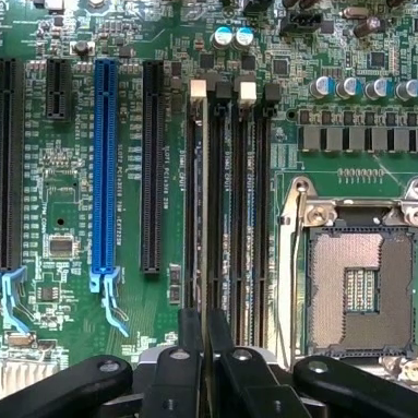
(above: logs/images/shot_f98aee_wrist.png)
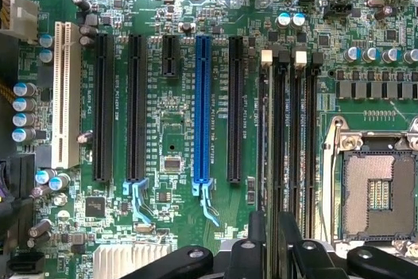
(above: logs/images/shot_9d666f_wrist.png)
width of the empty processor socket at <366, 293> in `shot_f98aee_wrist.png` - 5 centimetres.
